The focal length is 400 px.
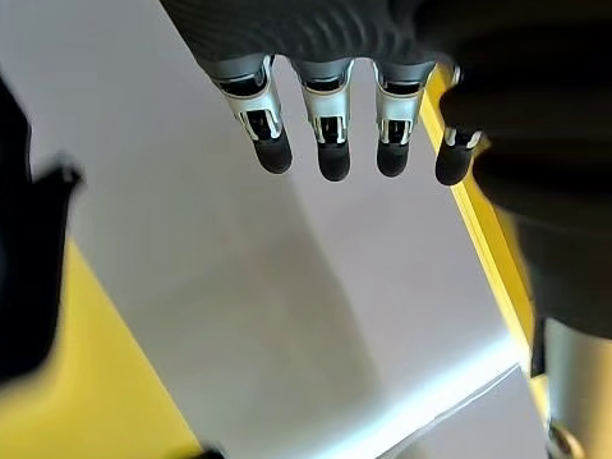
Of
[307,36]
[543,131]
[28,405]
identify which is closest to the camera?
[543,131]

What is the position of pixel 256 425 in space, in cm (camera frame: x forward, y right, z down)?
(71.3, -9.2, 35.9)

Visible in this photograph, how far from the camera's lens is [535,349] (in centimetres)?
7.5

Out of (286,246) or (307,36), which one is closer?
(307,36)

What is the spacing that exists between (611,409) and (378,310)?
0.70 meters

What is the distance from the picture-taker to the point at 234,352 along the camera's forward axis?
2.309 feet

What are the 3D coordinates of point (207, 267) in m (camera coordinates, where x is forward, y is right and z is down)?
(0.695, -0.164, 0.067)

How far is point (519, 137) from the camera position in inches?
2.35

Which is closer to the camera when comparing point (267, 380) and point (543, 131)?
point (543, 131)

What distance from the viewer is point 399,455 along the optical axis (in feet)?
2.48

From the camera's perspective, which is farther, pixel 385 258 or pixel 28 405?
pixel 385 258

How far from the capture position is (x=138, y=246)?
0.68m

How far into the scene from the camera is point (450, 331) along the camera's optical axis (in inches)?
30.23

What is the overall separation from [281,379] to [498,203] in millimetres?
713

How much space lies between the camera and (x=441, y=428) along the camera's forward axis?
2.516 ft

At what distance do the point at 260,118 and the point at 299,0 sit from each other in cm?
9.3

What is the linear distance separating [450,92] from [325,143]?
0.394 feet

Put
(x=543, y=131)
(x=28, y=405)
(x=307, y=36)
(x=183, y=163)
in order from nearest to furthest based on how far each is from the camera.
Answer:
(x=543, y=131), (x=307, y=36), (x=28, y=405), (x=183, y=163)

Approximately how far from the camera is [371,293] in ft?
2.44

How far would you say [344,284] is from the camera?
2.410 feet

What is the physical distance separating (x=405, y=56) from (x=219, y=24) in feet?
0.12

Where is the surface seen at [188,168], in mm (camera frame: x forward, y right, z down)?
(690, -186, -96)

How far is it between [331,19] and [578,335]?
0.227ft
